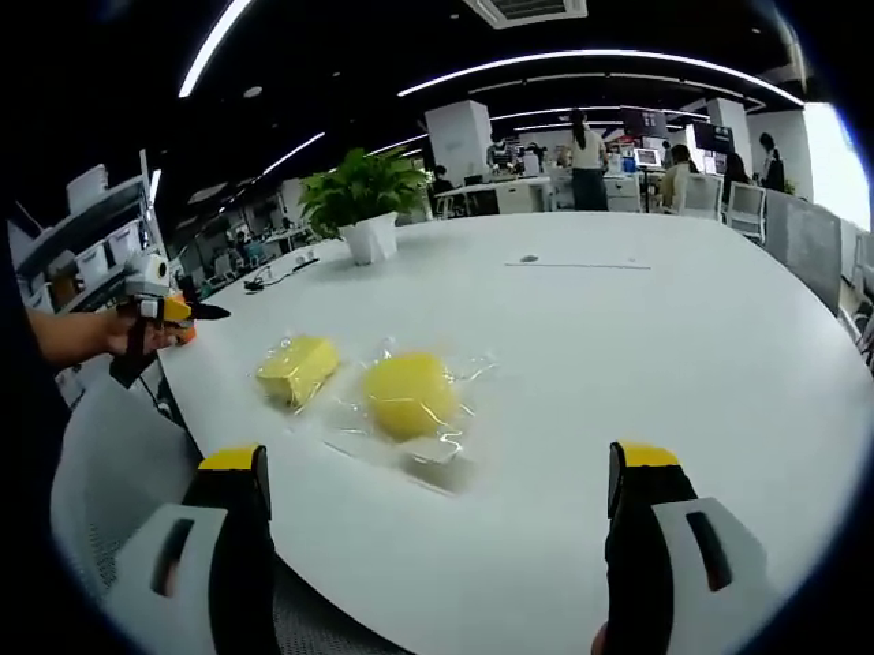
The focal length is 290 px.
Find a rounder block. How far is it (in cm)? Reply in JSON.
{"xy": [409, 395], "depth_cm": 23.2}
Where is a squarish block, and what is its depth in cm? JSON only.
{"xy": [295, 367], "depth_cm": 31.2}
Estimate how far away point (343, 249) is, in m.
1.192
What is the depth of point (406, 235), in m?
1.089
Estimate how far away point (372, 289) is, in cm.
59.5
